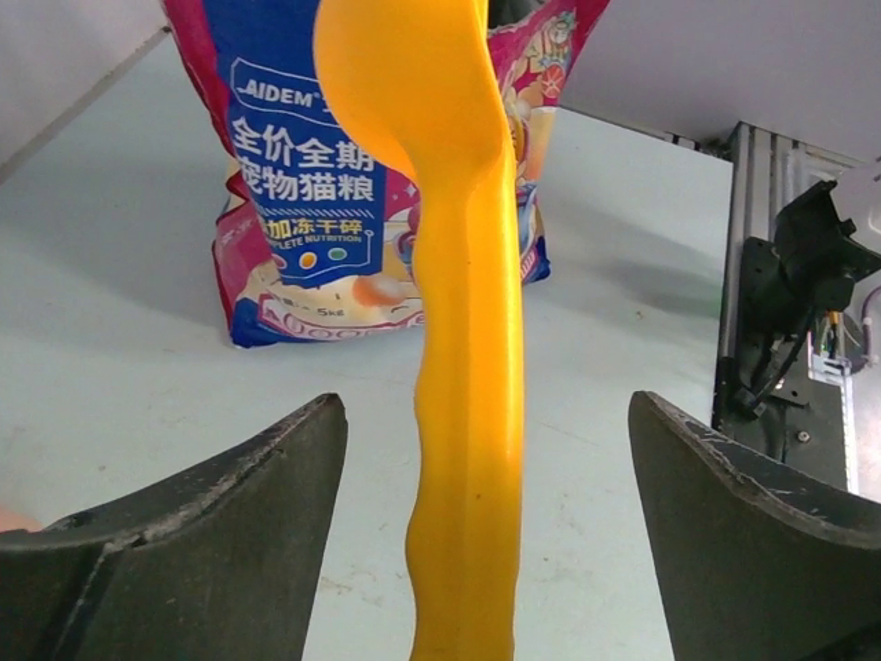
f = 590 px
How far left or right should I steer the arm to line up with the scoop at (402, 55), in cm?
About 1.6 cm to the left, I think.
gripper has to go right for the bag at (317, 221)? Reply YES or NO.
NO.
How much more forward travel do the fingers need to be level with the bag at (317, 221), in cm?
Approx. 19.9 cm.
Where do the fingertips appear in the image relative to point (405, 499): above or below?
The fingertips appear above point (405, 499) in the image.
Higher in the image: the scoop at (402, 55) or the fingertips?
The scoop at (402, 55) is higher in the image.
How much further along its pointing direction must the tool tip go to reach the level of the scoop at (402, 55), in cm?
4.5 cm from the fingertips.
